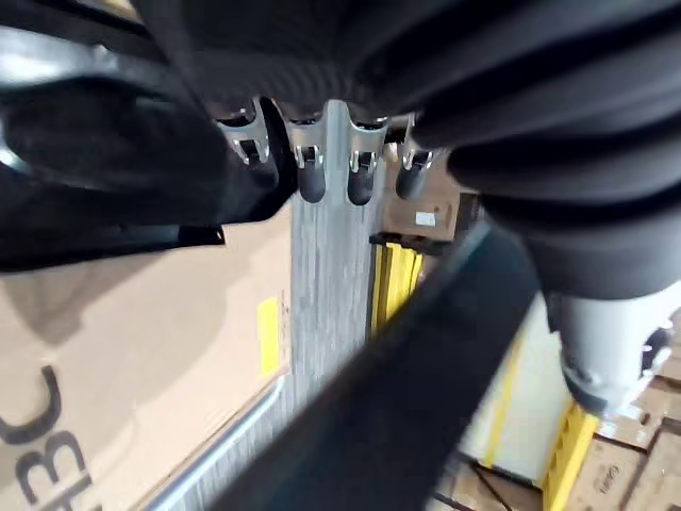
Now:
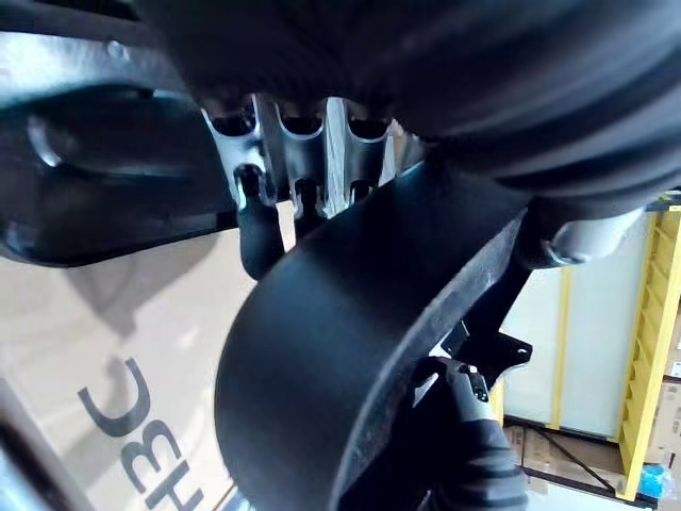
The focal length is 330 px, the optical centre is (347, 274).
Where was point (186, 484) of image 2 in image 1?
[85, 499]
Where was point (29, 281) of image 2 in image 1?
out of view
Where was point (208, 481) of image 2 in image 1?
[110, 497]
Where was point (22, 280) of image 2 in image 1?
out of view
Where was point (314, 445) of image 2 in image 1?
out of view
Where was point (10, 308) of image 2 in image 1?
out of view
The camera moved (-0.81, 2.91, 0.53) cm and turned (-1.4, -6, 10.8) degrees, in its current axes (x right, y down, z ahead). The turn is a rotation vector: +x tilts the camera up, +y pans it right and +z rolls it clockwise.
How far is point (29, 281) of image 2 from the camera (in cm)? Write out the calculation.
Match in image 1: out of view, so can't triangulate
Estimated depth ≈ 18.9 cm
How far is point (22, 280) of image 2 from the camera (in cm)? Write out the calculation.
Match in image 1: out of view, so can't triangulate
Estimated depth ≈ 18.7 cm
